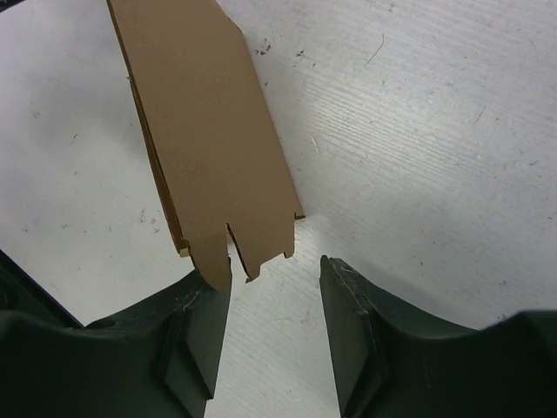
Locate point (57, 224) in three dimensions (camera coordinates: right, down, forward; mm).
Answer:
(-193, 14, 300)

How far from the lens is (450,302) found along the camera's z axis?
0.189 metres

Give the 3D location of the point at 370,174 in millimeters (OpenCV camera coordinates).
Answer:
(55, -20, 203)

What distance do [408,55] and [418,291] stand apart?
134mm

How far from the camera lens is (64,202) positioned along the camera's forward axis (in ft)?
0.969

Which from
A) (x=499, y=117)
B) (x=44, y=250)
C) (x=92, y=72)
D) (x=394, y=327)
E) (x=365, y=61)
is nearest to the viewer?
(x=394, y=327)

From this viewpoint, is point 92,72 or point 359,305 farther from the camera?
point 92,72

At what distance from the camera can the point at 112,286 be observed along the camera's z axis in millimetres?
279

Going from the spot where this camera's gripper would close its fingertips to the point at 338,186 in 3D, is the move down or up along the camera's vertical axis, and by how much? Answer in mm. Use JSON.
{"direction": "up", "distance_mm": 32}

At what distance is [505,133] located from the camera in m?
0.177

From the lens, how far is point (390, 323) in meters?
0.073

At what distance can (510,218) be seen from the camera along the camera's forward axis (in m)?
0.178

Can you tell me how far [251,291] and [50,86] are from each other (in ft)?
0.825

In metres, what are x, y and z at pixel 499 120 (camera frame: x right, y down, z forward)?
(0.117, -0.046, 0.178)

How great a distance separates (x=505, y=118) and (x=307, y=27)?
0.410ft

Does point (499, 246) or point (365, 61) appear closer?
point (499, 246)

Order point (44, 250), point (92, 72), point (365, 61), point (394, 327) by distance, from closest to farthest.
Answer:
point (394, 327) < point (365, 61) < point (92, 72) < point (44, 250)

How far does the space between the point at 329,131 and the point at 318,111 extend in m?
0.014

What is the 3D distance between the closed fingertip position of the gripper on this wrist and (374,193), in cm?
8.5

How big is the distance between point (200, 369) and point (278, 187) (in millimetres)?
119

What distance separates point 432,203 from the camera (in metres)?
0.191

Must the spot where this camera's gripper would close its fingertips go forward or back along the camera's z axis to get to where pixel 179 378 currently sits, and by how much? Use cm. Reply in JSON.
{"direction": "back", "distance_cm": 7.4}

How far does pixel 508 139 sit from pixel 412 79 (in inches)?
2.34

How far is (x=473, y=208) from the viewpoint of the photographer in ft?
0.603

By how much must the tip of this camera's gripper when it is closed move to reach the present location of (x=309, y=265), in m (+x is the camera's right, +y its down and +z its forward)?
(0.024, 0.018, 0.069)

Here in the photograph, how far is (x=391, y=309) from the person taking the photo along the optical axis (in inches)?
3.30
